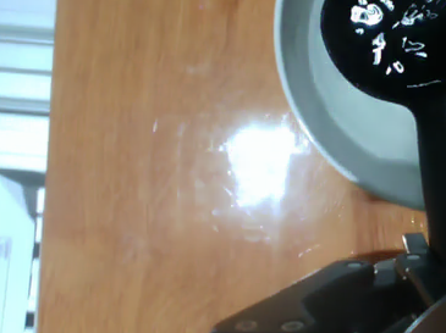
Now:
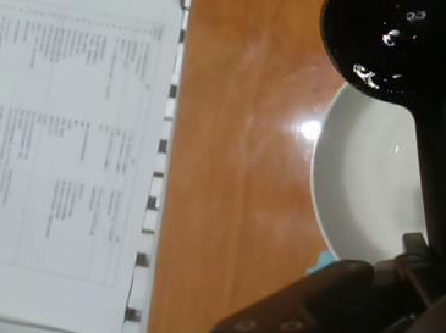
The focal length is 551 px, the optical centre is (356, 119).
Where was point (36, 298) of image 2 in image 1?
out of view
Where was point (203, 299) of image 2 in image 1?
out of view
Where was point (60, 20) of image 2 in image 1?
out of view
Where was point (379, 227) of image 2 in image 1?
out of view
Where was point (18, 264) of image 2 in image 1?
out of view
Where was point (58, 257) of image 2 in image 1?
out of view
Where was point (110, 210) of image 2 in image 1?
out of view
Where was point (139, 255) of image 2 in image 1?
out of view
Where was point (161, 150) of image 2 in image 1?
out of view
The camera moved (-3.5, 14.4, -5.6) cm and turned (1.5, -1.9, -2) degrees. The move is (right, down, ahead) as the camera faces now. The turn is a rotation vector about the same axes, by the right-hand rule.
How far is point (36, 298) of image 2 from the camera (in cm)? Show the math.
Same point in image 1: out of view, so can't triangulate
Estimated depth ≈ 44.7 cm
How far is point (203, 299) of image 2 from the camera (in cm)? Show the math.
Same point in image 1: out of view, so can't triangulate
Estimated depth ≈ 43.3 cm
